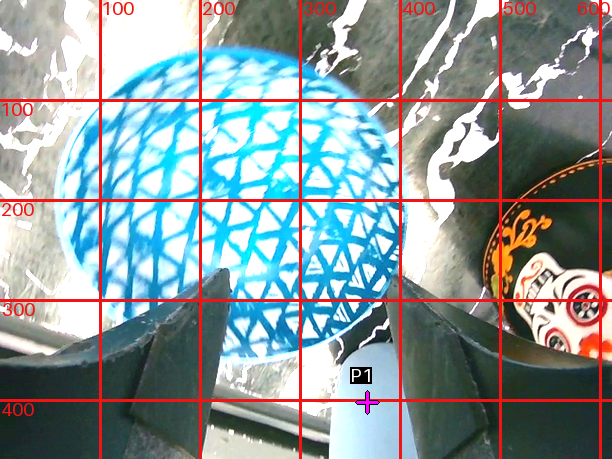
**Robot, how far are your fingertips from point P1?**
about 7.8 cm

